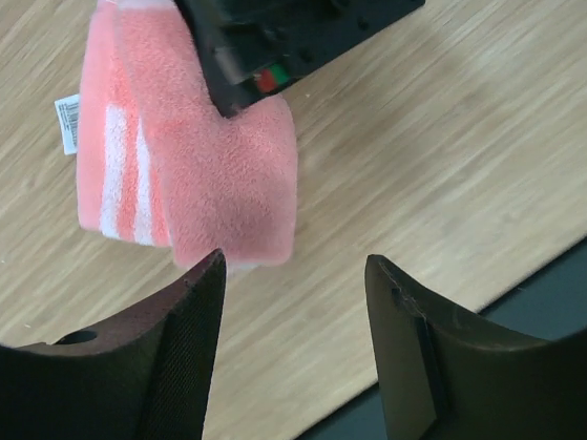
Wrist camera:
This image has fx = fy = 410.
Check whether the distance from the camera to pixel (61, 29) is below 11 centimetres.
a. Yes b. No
b
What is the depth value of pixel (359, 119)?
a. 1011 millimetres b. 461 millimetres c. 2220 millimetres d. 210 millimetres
d
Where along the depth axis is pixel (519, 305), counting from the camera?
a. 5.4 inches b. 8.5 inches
b
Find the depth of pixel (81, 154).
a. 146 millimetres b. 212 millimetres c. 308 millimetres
b
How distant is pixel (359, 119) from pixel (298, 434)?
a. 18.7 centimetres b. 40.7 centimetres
a
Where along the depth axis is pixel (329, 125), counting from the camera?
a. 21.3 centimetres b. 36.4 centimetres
a
